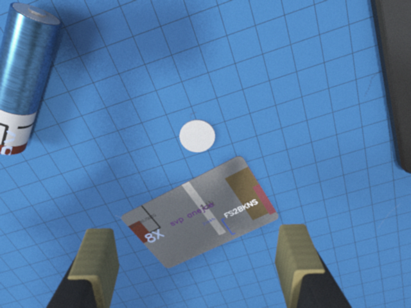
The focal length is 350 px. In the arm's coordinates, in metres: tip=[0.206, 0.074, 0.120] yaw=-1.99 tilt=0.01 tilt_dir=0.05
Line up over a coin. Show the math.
Coin: pixel (197, 135)
Spot straight below the gripper: (196, 141)
Gap right in the image ~ 0.001 m
Gap up in the image ~ 0.004 m
Image right, in the arm's axes = (cos(yaw), sin(yaw)) = (cos(-1.99), sin(-1.99)) = (-0.407, -0.913)
Image up, in the arm's axes = (-sin(yaw), cos(yaw)) = (0.913, -0.407)
Move = gap right * image right + gap up * image up = 0.001 * (-0.407, -0.913) + 0.004 * (0.913, -0.407) = (0.003, -0.003) m
Target = tip + move = (0.206, 0.074) + (0.003, -0.003) = (0.209, 0.071) m
Length of the move = sqrt(0.003**2 + (-0.003)**2) = 0.004 m
Lined up before the move (within 0.02 m)? 0.004 < 0.02, so yes
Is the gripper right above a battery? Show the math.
Battery: pixel (23, 71)
Spot straight below the gripper: (196, 141)
Gap right in the image ~ -0.075 m
Gap up in the image ~ 0.045 m
Image right, in the arm's axes = (cos(yaw), sin(yaw)) = (cos(-1.99), sin(-1.99)) = (-0.407, -0.913)
Image up, in the arm's axes = (-sin(yaw), cos(yaw)) = (0.913, -0.407)
Move = gap right * image right + gap up * image up = -0.075 * (-0.407, -0.913) + 0.045 * (0.913, -0.407) = (0.072, 0.050) m
Target = tip + move = (0.206, 0.074) + (0.072, 0.050) = (0.278, 0.124) m
Length of the move = sqrt(0.072**2 + 0.050**2) = 0.088 m
Lined up (within 0.02 m)? 0.088 >= 0.02, so no
